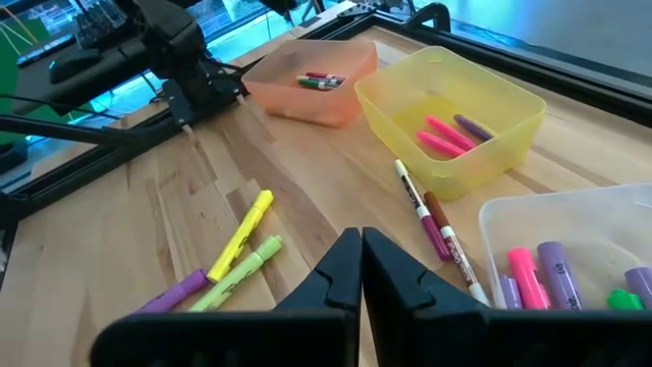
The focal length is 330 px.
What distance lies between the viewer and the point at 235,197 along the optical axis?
43.1 centimetres

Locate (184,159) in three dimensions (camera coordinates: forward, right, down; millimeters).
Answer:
(524, -234, -39)

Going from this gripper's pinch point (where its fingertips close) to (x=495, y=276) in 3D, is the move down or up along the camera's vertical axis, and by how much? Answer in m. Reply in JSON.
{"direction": "down", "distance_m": 0.043}

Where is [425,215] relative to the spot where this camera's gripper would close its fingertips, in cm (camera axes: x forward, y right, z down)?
(21.4, 8.0, 1.2)

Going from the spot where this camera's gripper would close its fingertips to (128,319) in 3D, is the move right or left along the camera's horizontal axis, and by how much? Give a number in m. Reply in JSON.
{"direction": "left", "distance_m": 0.032}

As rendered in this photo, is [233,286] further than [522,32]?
No

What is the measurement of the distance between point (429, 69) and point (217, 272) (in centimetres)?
35.8

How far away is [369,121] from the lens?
435 millimetres

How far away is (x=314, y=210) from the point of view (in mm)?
380

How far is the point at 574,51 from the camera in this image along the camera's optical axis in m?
1.872

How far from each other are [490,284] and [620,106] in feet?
0.829

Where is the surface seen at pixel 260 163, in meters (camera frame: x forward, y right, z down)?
(0.465, -0.101, -0.028)

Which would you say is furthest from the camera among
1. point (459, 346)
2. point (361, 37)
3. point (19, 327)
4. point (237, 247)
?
point (361, 37)

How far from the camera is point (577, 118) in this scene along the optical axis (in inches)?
14.27

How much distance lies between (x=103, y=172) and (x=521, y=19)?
103.78 inches

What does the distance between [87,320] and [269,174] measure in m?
0.261

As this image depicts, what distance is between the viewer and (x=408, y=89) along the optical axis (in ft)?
1.453

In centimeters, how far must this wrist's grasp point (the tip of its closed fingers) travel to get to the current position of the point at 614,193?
22.3

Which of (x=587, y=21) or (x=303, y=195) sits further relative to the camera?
(x=587, y=21)

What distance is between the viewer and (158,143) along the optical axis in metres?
0.579

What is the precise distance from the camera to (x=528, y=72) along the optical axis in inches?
16.66

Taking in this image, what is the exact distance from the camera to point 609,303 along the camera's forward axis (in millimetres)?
234

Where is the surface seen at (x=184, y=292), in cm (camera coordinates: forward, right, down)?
(33.9, -15.2, 11.1)

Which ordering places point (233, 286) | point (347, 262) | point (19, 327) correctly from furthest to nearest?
point (19, 327), point (233, 286), point (347, 262)

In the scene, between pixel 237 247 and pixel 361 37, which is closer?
pixel 237 247

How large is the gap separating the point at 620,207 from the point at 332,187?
26.4cm

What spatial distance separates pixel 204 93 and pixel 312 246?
0.377 metres
